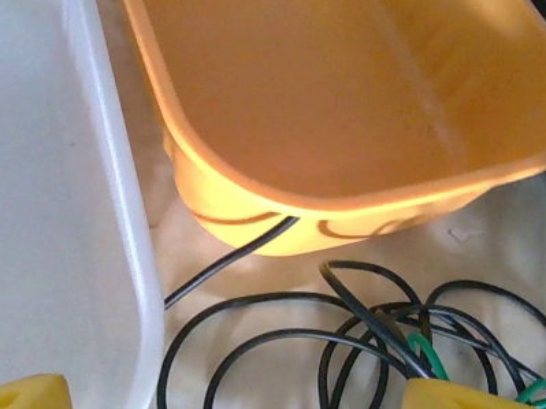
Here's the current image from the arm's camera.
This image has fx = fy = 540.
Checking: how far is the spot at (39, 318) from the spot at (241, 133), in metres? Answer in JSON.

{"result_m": 0.115}

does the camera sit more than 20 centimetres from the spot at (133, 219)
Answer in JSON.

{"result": false}

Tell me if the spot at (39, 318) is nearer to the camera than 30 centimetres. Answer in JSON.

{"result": true}

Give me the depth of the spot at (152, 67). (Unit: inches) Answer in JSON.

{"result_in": 6.6}

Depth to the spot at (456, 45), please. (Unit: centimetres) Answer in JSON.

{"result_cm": 26.6}

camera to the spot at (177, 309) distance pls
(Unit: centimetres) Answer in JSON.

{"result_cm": 20.0}

